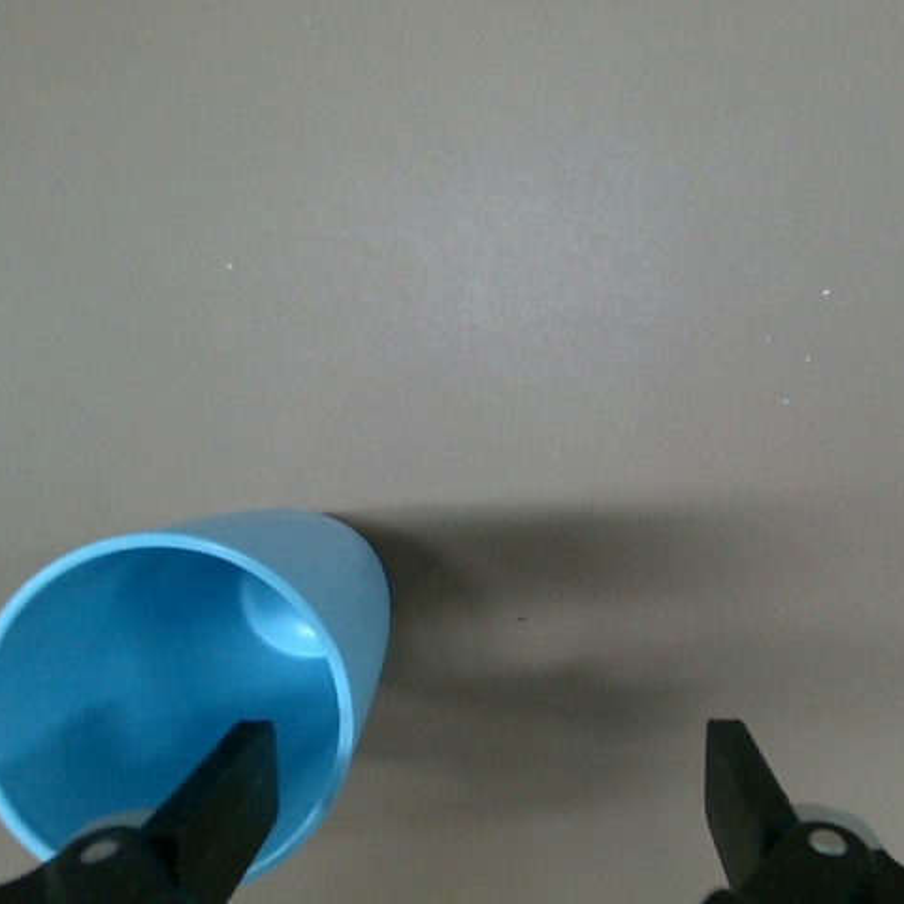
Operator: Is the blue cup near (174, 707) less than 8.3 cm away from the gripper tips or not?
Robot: no
